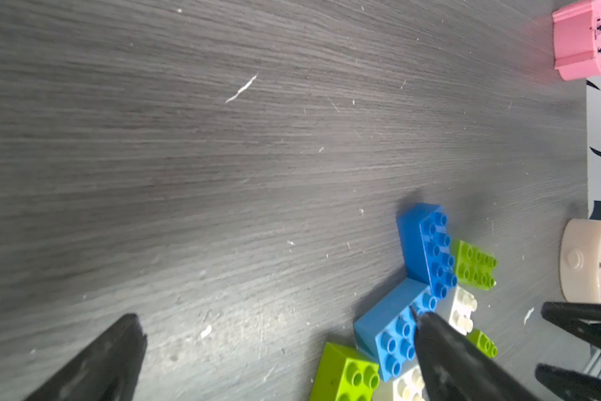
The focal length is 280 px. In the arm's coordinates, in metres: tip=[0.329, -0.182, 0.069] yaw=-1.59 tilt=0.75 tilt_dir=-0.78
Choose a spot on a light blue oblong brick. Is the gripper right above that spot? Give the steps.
Light blue oblong brick: at (392, 330)
Going straight down, the gripper lands at: (217, 284)
Offset right in the image ≈ 0.111 m
Offset up in the image ≈ -0.042 m
Image right, in the arm's axes = (cos(yaw), sin(yaw)) = (cos(-1.59), sin(-1.59)) = (-0.019, -1.000)
Image up, in the arm's axes = (-sin(yaw), cos(yaw)) = (1.000, -0.019)
Move = offset right × image right + offset up × image up = 0.111 × (-0.019, -1.000) + (-0.042) × (1.000, -0.019) = (-0.044, -0.110) m
Goal = tip + move = (0.329, -0.182) + (-0.044, -0.110) = (0.285, -0.292) m
Length of the move = √((-0.044)² + (-0.110)²) = 0.118 m
Lined up (within 0.02 m)? 0.118 ≥ 0.02, so no
